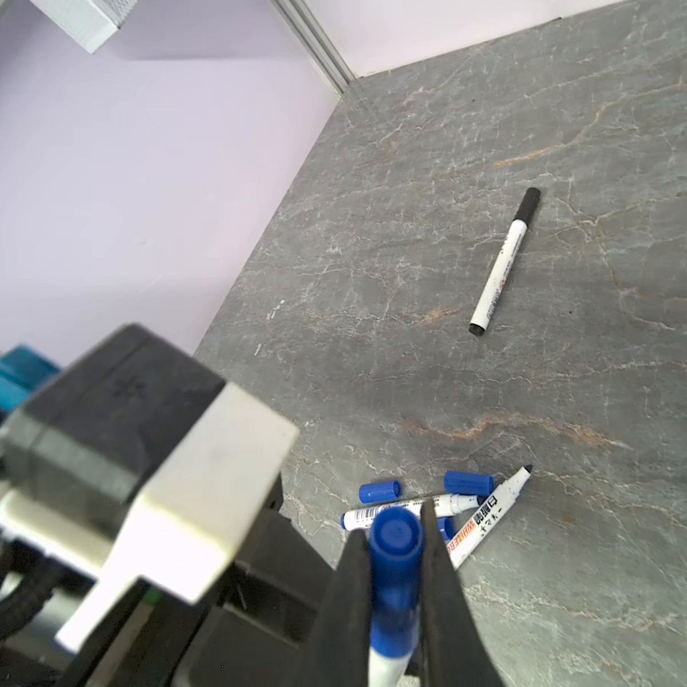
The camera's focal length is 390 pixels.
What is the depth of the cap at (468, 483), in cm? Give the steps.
Physical span ≈ 3.6 cm
Endpoints: (443, 481), (494, 486)
Apparent span = √((494 - 443)² + (486 - 481)²) = 51 px
Depth = focal length × physical span / apparent span = 390 × 3.6 / 51 = 27.5 cm
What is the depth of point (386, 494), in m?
0.309
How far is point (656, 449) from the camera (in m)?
0.230
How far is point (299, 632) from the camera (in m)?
0.129
